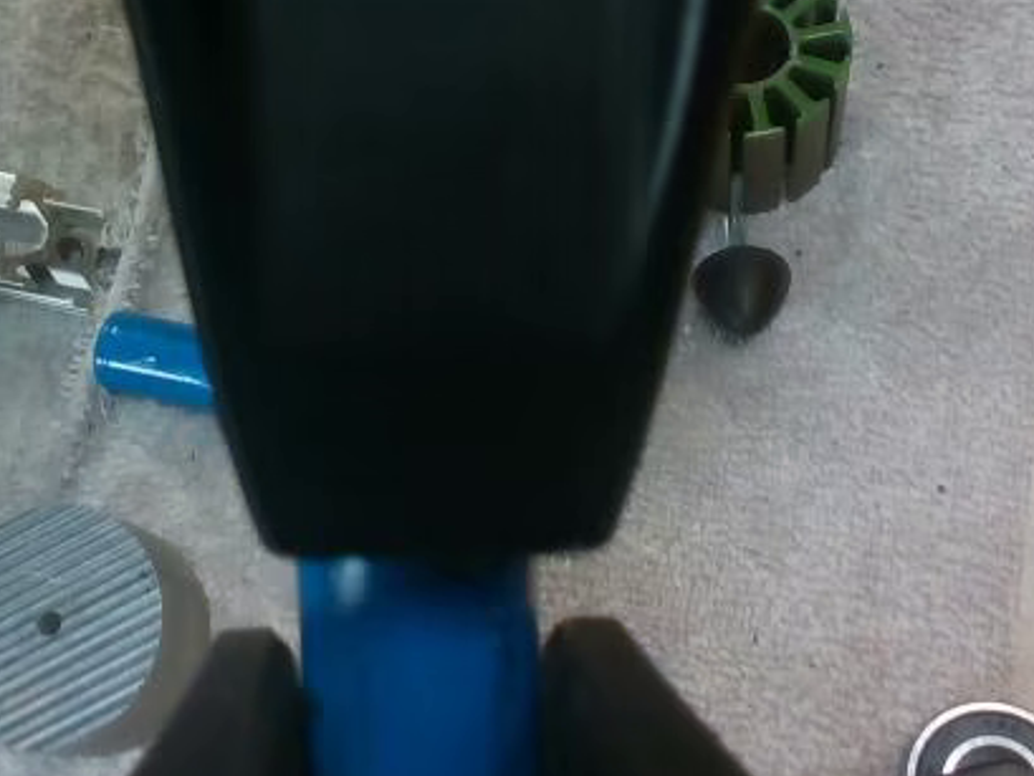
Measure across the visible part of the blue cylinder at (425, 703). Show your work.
Real size ≈ 1.3 cm
Endpoints: (309, 703), (537, 703)
Apparent size = 537 − 309 = 228 px
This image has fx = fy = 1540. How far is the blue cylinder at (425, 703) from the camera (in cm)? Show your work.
Distance = focal length × real size ÷ apparent size = 1540 × 1.3 ÷ 228 = 8.8 cm
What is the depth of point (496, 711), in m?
0.09
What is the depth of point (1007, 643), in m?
0.29
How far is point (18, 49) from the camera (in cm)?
39.4
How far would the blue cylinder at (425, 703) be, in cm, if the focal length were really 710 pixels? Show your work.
Distance = focal length × real size ÷ apparent size = 710 × 1.3 ÷ 228 = 4.0 cm
